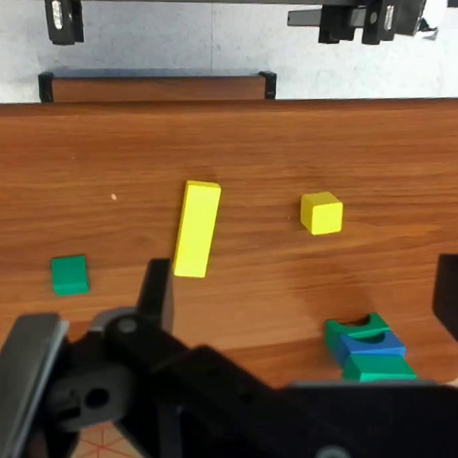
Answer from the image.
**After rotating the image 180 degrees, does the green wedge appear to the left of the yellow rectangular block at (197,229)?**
yes

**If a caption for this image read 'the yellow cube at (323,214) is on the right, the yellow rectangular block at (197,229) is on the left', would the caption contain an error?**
no

